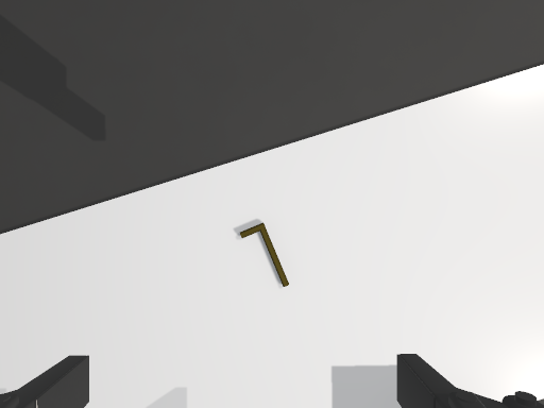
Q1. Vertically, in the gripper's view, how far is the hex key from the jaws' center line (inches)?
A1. 1.2 inches up

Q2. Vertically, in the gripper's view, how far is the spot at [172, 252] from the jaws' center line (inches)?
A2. 1.1 inches up

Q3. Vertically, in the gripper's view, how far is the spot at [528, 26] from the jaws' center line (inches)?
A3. 7.2 inches up

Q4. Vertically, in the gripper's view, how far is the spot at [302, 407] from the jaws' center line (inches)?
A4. 3.1 inches down

